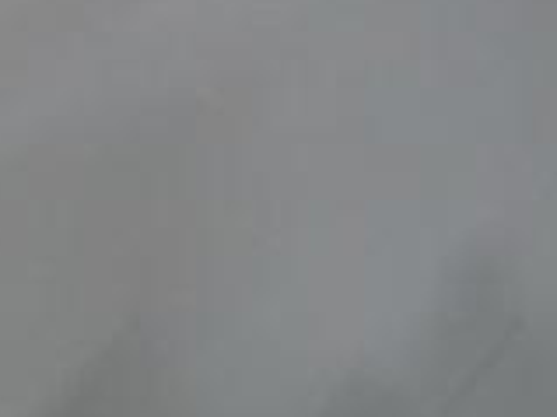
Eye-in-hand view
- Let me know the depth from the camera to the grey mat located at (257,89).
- It's 158 mm away.
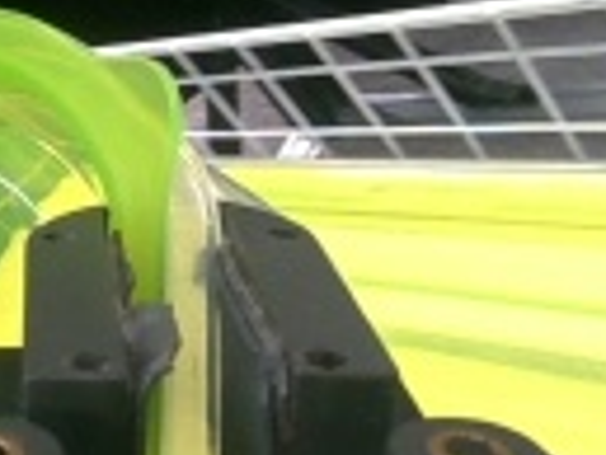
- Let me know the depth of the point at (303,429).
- It's 81 mm away.
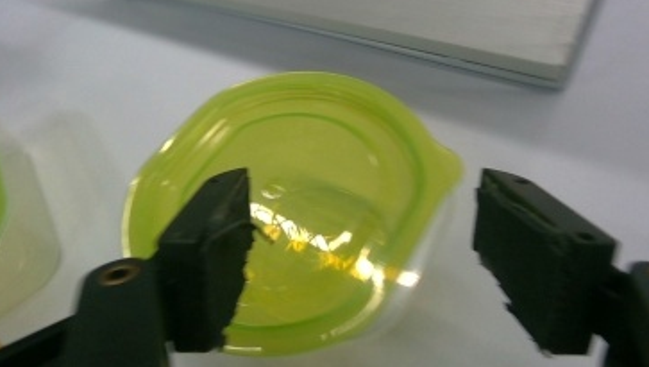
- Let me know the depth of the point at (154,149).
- It's 243 mm away.
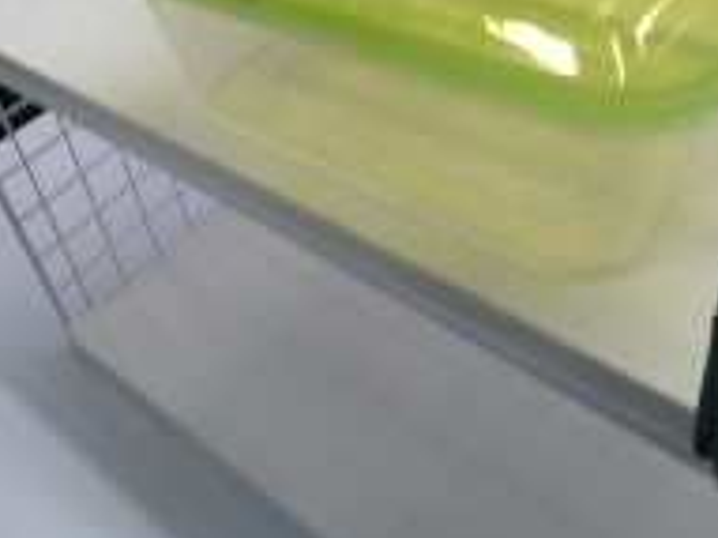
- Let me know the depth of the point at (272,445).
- It's 359 mm away.
